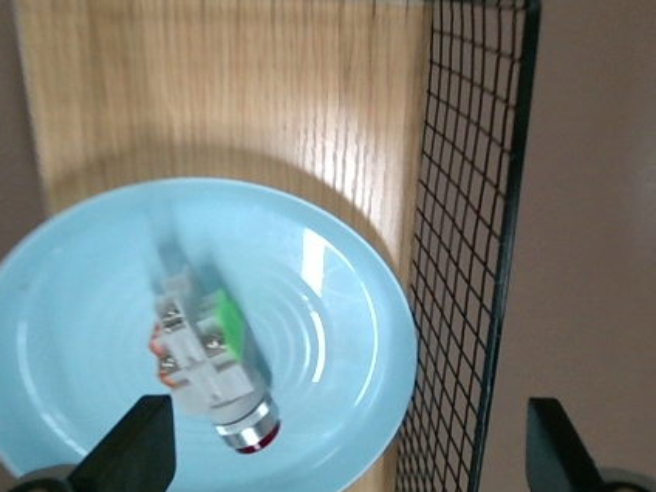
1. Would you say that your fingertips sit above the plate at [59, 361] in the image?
no
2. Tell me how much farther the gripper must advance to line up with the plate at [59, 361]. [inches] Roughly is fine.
4 in
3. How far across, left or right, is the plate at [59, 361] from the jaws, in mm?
left 133 mm
